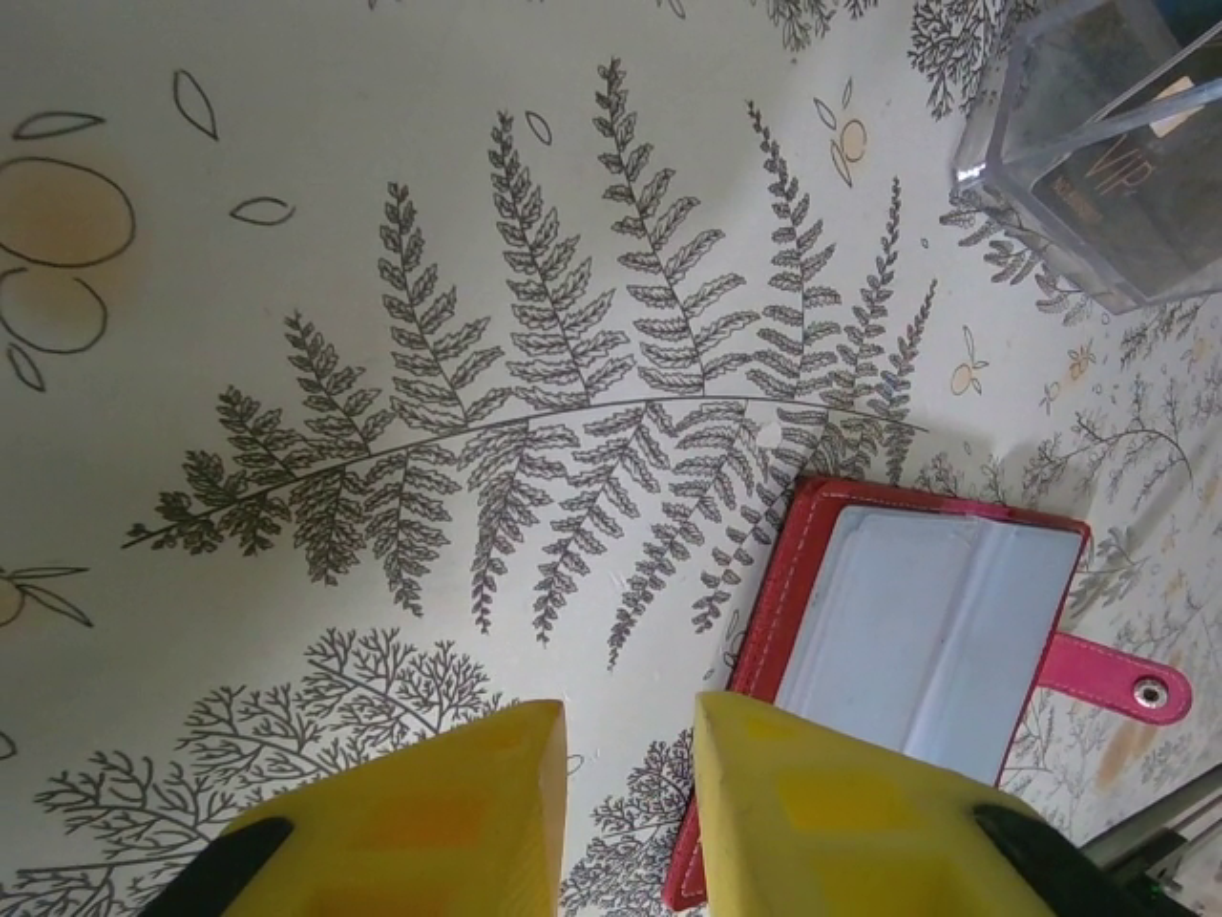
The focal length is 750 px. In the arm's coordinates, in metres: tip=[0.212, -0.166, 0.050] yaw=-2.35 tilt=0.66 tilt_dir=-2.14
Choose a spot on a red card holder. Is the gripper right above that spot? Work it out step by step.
Red card holder: pixel (1083, 669)
Going straight down, the gripper lands at: (492, 613)
Offset right in the image ~ 0.218 m
Offset up in the image ~ -0.095 m
Image right, in the arm's axes = (cos(yaw), sin(yaw)) = (cos(-2.35), sin(-2.35)) = (-0.703, -0.711)
Image up, in the arm's axes = (-sin(yaw), cos(yaw)) = (0.711, -0.703)
Move = offset right * image right + offset up * image up = 0.218 * (-0.703, -0.711) + (-0.095) * (0.711, -0.703) = (-0.221, -0.088) m
New position = tip + move = (0.212, -0.166) + (-0.221, -0.088) = (-0.009, -0.254) m
Length of the move = sqrt((-0.221)**2 + (-0.088)**2) = 0.238 m
Lined up (within 0.02 m)? 0.238 >= 0.02, so no
